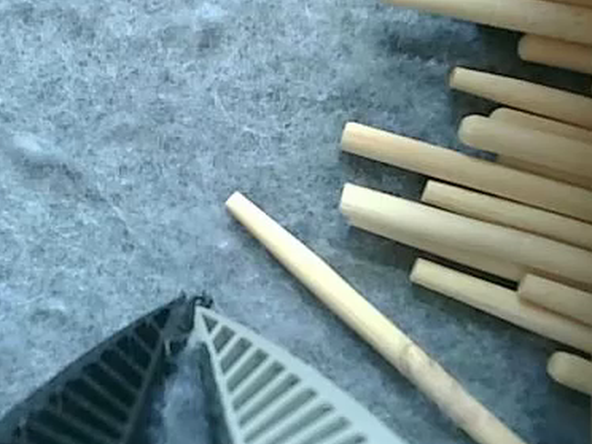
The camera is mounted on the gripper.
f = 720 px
[request] Can you tell how far the single chopstick at [406, 358] is from the camera?
[reply] 131 millimeters
[request] So how far away from us is the surface at [519, 134] in this picture?
[reply] 132 millimeters
[request] How far off is the surface at [66, 253] from whoever took this picture?
[reply] 135 millimeters
[request] Estimate the distance between the camera and the surface at [77, 155].
[reply] 136 millimeters
[request] Judging from the image, how far is the single chopstick at [406, 358] from the surface at [519, 134]?
[reply] 44 millimeters
[request] Where along the depth axis is the surface at [467, 218], counting from the camera?
[reply] 130 millimeters
